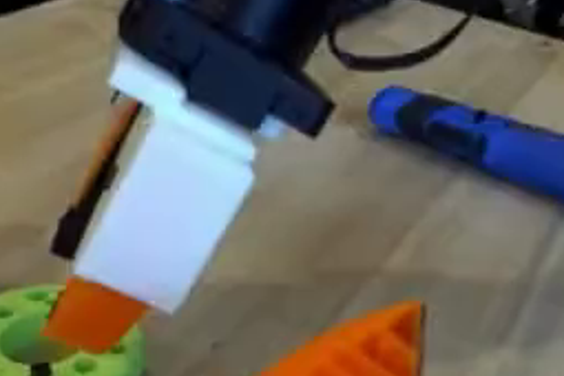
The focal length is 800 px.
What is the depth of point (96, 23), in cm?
75.4
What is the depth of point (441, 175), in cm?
61.3
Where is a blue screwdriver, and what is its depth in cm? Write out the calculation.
Pixel: (558, 166)
Endpoints: (497, 174), (515, 122)
Size in pixels = √((515 - 497)² + (174 - 122)²) = 55 px
Real size ≈ 4.1 cm
Depth = focal length · real size / size in pixels = 800 · 4.1 / 55 = 59.6 cm
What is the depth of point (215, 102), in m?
0.249
